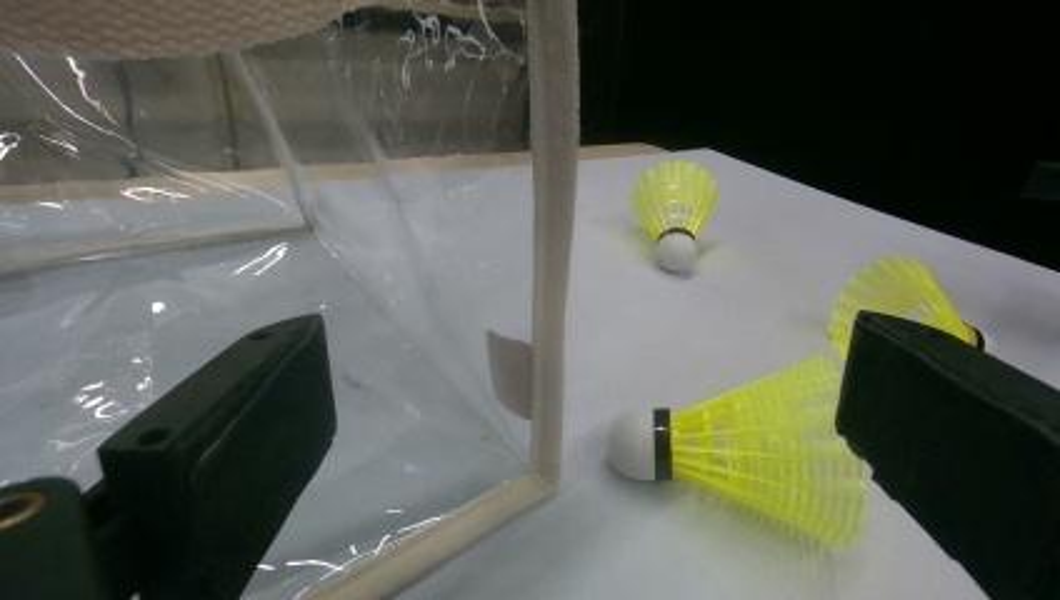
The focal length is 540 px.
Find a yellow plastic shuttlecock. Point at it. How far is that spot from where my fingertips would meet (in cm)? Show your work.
Where the fingertips would meet: pixel (580, 331), depth ≈ 11.2 cm
Yellow plastic shuttlecock: pixel (676, 191), depth ≈ 38.8 cm
Forward = object depth - fingertip depth = 38.8 - 11.2 = 27.6 cm
Right of the fingertips ≈ 9.5 cm
Down from the fingertips ≈ -8.4 cm
Total distance = sqrt(forward^2 + right^2 + down^2) = sqrt(27.6^2 + 9.5^2 + (-8.4)^2) = 30.4 cm
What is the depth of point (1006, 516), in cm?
6.5
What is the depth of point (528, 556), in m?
0.170
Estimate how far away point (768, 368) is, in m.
0.285
